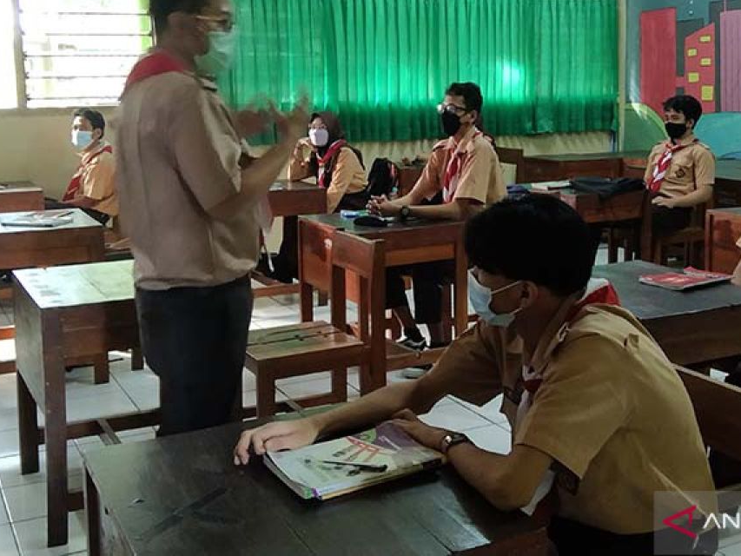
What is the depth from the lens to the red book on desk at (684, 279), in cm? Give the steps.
Edge pixels: (639, 280), (729, 277)
Physical size across the line of sight ≈ 27.8 cm
Size in pixels = sqrt((729 - 639)^2 + (280 - 277)^2) = 90 px
Focal length ≈ 950 px
Distance from the camera = focal length * physical size / size in pixels = 950 * 27.8 / 90 = 293.4 cm
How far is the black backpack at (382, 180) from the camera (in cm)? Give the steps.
Edge pixels: (382, 157), (382, 196)
Physical size across the line of sight ≈ 22.4 cm
Size in pixels = 196 - 157 = 39 px
Distance from the camera = focal length * physical size / size in pixels = 950 * 22.4 / 39 = 545.6 cm
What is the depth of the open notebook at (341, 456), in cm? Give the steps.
Edge pixels: (263, 459), (441, 462)
Physical size across the line of sight ≈ 28.1 cm
Size in pixels = sqrt((441 - 263)^2 + (462 - 459)^2) = 178 px
Distance from the camera = focal length * physical size / size in pixels = 950 * 28.1 / 178 = 150.0 cm
